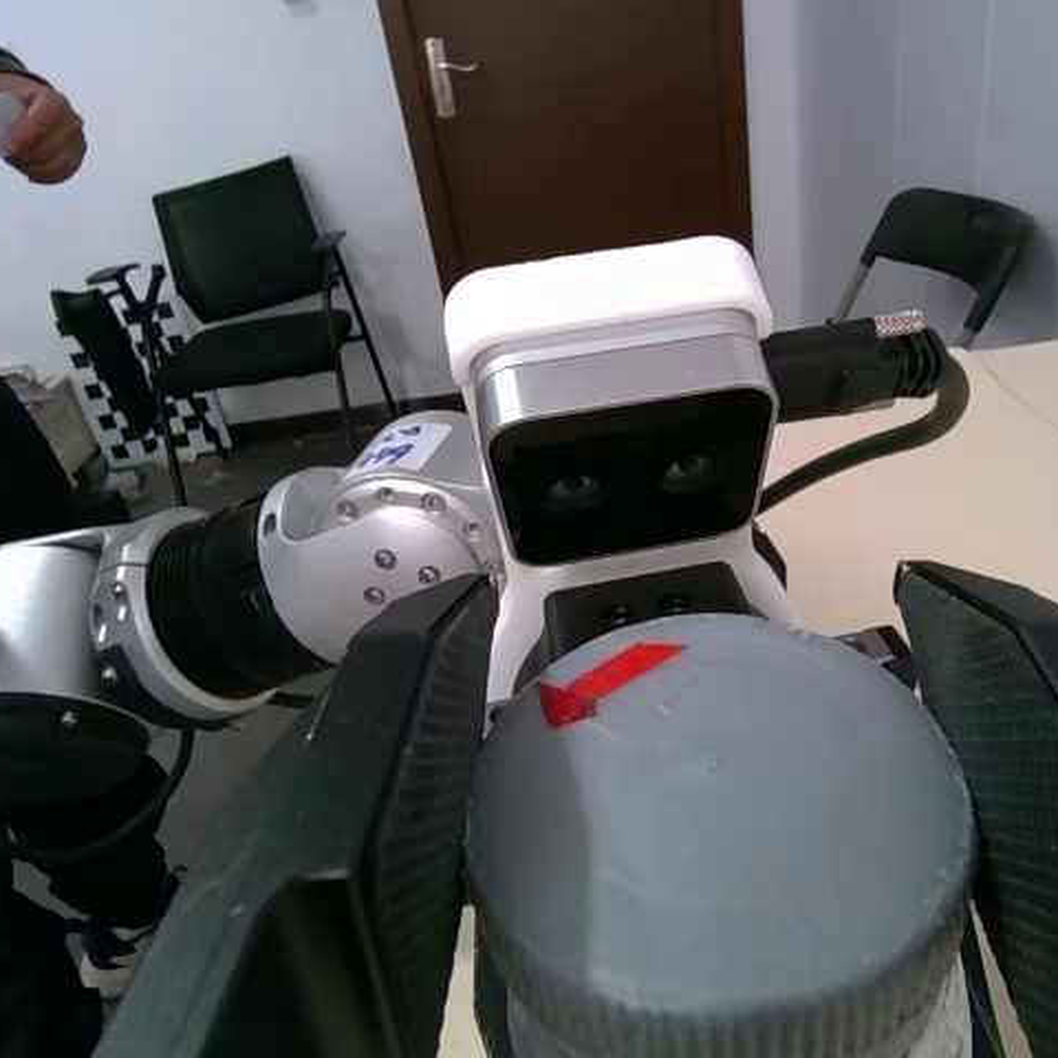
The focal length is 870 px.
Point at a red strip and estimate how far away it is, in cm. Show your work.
Position in the image: (569, 704)
Endpoints: (544, 709), (682, 651)
Apparent span = sqrt((682 - 544)**2 + (709 - 651)**2) = 150 px
True span ~ 1.5 cm
Depth = focal length * true span / apparent span = 870 * 1.5 / 150 = 8.7 cm
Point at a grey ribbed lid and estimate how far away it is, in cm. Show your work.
Position in the image: (721, 865)
Endpoints: (470, 836), (973, 836)
Apparent span = 973 - 470 = 503 px
True span ~ 4.4 cm
Depth = focal length * true span / apparent span = 870 * 4.4 / 503 = 7.6 cm
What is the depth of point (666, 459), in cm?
13.2
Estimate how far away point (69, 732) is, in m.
0.245
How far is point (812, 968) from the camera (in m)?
0.063
